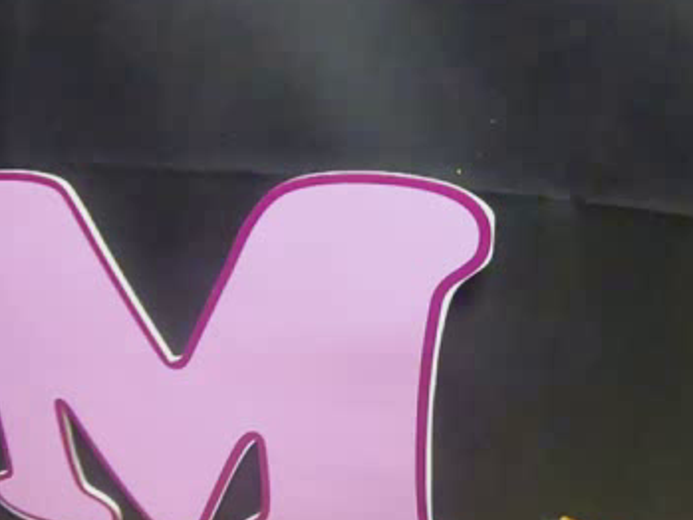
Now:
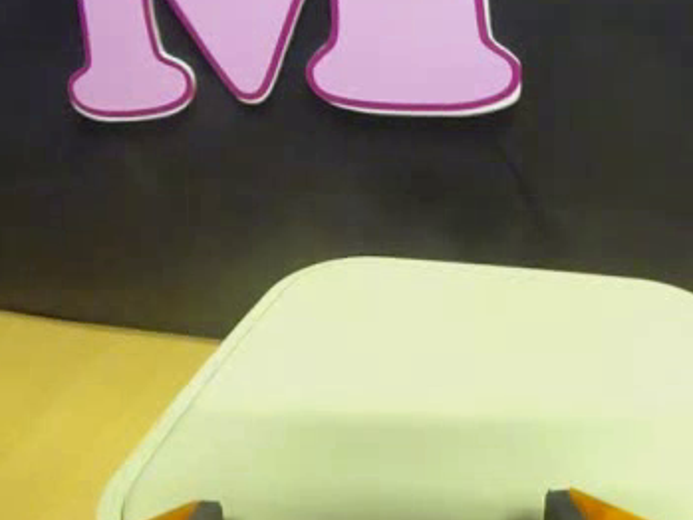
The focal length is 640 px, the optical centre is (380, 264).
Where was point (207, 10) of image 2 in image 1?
[129, 463]
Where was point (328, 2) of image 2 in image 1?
[259, 480]
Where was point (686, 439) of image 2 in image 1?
out of view
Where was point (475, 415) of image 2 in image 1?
out of view
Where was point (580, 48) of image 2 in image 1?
[531, 512]
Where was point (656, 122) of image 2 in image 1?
out of view
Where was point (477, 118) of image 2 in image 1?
out of view
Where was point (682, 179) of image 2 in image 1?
out of view
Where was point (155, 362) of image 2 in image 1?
out of view
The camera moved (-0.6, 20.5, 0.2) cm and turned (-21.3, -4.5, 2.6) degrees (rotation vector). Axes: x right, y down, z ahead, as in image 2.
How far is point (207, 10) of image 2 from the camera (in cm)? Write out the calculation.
Match in image 1: (129, 463)
Lens distortion: too large to triangulate
Depth ≈ 41.1 cm
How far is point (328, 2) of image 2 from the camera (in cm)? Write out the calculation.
Match in image 1: (259, 480)
Lens distortion: too large to triangulate
Depth ≈ 39.8 cm
